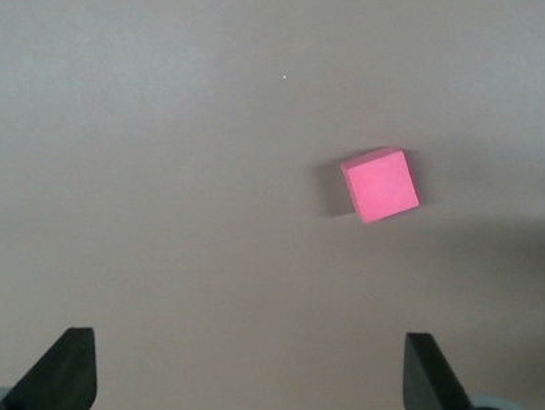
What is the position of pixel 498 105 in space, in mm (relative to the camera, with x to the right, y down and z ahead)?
(250, -110, 568)

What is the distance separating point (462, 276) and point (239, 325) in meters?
0.263

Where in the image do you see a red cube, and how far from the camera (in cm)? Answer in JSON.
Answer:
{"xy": [380, 185], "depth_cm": 53.1}

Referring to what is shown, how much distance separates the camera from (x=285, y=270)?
0.609 meters

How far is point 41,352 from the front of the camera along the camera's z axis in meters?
0.634

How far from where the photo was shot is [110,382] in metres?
0.638

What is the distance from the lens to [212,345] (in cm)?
62.7

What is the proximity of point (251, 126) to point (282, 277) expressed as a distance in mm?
175

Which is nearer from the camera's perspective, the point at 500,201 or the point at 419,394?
the point at 419,394

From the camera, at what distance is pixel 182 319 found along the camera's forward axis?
2.041ft

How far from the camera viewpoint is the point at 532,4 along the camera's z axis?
1.796 feet

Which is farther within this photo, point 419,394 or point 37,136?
point 37,136

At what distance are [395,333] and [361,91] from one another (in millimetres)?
281

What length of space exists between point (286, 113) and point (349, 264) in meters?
0.185

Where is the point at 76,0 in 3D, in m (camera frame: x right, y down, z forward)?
(-0.214, -0.223, 0.559)

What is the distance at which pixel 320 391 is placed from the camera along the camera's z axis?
63.4cm

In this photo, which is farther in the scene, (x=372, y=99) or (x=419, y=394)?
(x=372, y=99)

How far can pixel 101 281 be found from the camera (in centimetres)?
61.6
